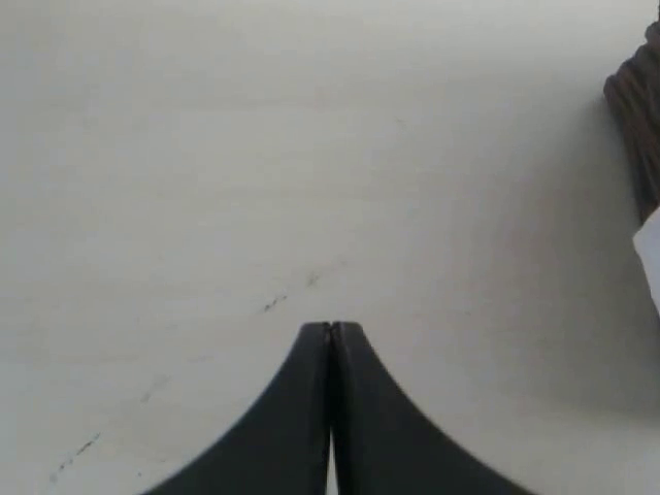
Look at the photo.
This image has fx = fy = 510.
### If you measured straight from the basket @ 633,113 to pixel 503,421 with a ruler, what would you get? Answer in centimeters. No need to be exact. Just the number.
19

### How far into the scene is the basket @ 633,113, counting from the camera? Answer in centimeters. No need to be exact. Just the number.
30

### Please give distance of pixel 39,341 from pixel 479,474. Answer in centimeters. No need to be exact. Just the number.
28

### How far does the camera sit from pixel 533,273? Answer in centimeters. No need to be exact. Just the number.
30

### Which sits in front relative to the camera, pixel 24,393 or pixel 361,44?
pixel 24,393

### What's the range from the camera to pixel 39,341? Answer in centimeters. No need to be exact. Just the number.
28

### Quick one: depth of pixel 367,126? Answer in centimeters. No need to be exact. Just the number.
35

